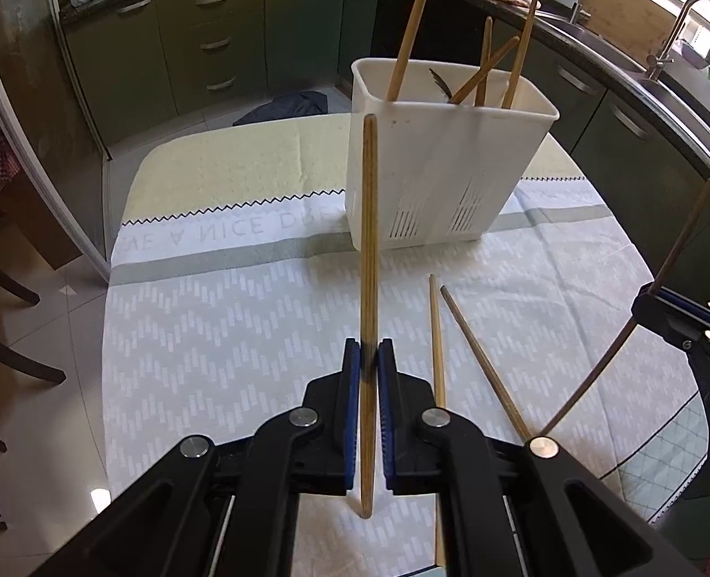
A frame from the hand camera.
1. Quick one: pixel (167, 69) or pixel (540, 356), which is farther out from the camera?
Pixel (167, 69)
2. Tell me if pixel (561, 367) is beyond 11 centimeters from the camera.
Yes
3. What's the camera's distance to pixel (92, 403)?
83.6 centimeters
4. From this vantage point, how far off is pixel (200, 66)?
121.5 centimeters
